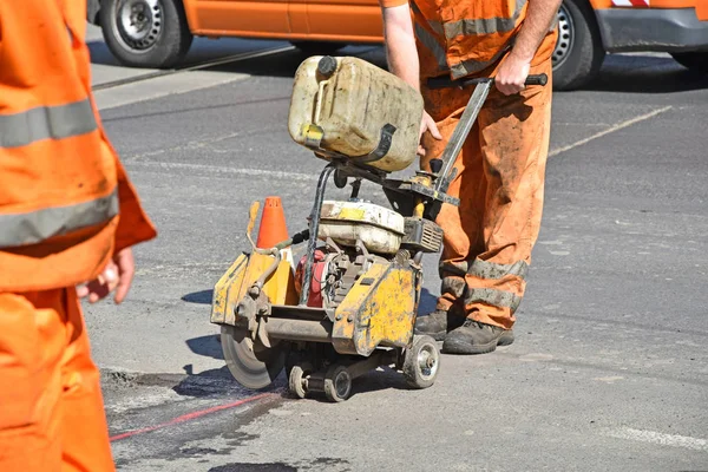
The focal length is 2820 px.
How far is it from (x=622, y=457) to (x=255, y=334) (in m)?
1.43

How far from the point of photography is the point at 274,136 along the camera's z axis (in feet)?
66.2

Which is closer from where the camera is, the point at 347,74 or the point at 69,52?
the point at 69,52

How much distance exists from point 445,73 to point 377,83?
1.99 m

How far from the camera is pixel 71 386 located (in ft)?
17.9

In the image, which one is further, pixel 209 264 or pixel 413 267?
pixel 209 264

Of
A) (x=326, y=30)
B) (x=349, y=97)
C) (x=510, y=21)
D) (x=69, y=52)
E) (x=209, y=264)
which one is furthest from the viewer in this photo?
(x=326, y=30)

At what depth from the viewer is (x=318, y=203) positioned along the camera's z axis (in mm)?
9328

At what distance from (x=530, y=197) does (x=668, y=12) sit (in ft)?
33.7

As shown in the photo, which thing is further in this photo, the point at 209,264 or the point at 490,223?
the point at 209,264

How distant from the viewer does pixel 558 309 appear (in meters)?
12.2

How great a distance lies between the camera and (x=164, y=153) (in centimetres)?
1903

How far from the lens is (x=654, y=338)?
11312 millimetres

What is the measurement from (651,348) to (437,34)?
4.92 feet

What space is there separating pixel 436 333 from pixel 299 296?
1690mm

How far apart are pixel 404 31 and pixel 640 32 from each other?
36.5 ft

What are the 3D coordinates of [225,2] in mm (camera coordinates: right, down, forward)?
(-1105, -2011, 24312)

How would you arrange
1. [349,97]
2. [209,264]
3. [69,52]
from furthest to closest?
1. [209,264]
2. [349,97]
3. [69,52]

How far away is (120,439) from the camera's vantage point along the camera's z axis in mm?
9141

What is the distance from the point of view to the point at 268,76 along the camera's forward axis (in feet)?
83.2

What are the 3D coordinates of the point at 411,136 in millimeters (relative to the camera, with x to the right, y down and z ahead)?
(198, -344, 9727)

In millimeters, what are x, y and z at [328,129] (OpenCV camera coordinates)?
(-82, -347, 9156)

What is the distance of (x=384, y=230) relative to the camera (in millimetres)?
9672
